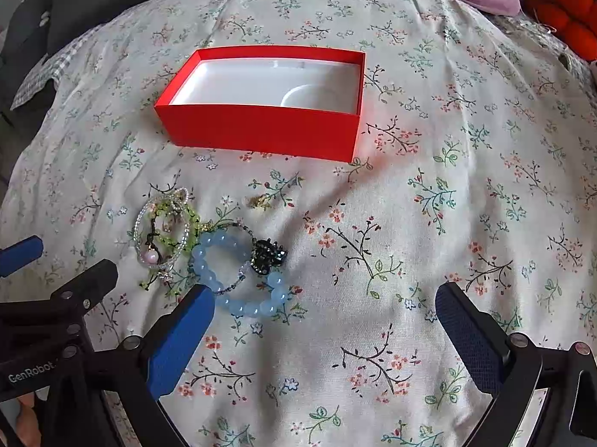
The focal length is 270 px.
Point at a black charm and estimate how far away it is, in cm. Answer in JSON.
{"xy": [267, 251], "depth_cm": 18.1}
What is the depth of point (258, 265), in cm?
17.9
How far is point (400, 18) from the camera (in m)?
0.314
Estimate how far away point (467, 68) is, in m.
0.289
